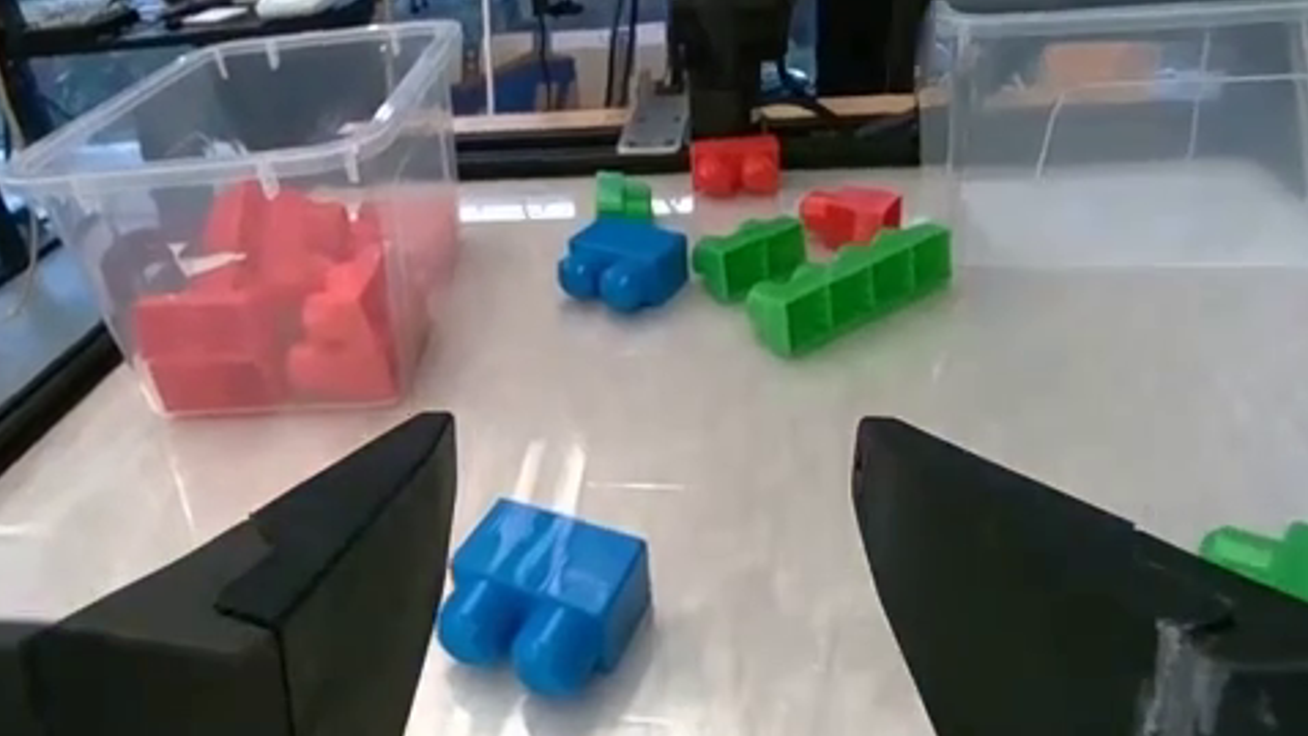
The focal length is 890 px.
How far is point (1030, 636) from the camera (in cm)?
7.1
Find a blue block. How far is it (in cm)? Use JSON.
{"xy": [543, 592], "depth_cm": 30.5}
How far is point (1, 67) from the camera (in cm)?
218.7
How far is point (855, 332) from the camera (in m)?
0.48
